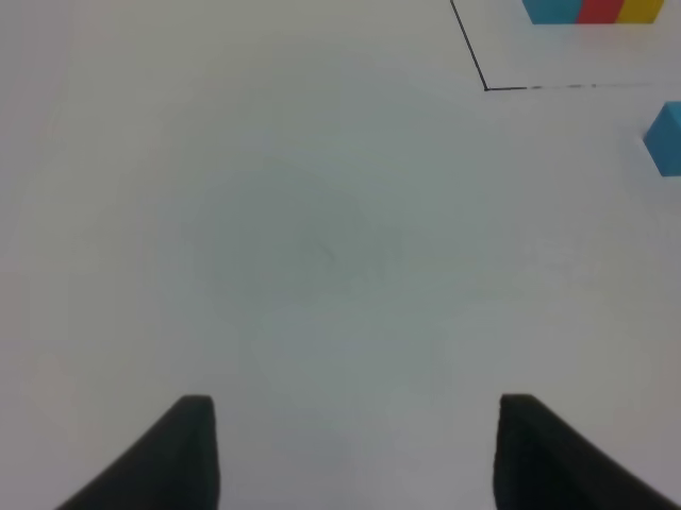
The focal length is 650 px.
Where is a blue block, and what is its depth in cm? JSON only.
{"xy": [663, 138], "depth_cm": 50.0}
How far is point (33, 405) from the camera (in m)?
0.359
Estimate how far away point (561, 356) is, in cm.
40.4
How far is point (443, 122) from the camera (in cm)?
52.1
